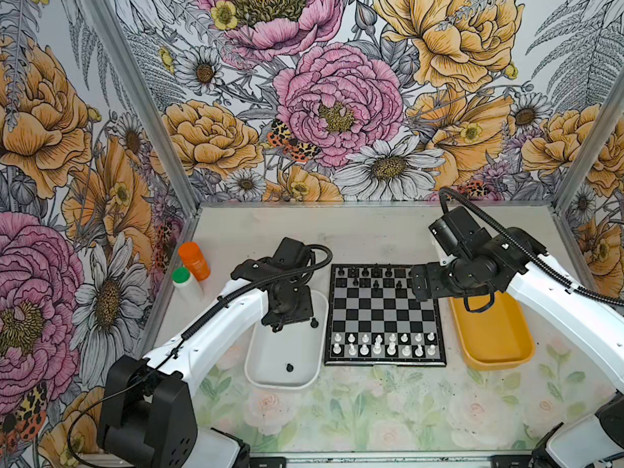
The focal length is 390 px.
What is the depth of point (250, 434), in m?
0.809
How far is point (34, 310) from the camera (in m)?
0.671
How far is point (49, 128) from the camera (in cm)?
70.8
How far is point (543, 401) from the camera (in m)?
0.849
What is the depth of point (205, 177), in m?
1.218
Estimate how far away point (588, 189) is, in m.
1.157
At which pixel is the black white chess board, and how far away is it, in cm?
(376, 314), 97.0 cm
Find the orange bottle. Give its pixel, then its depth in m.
(193, 257), 1.002 m
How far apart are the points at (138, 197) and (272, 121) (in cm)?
40.1
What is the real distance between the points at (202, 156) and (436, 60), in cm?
71.0
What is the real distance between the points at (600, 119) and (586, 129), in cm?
4.4
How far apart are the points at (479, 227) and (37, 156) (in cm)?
76.4
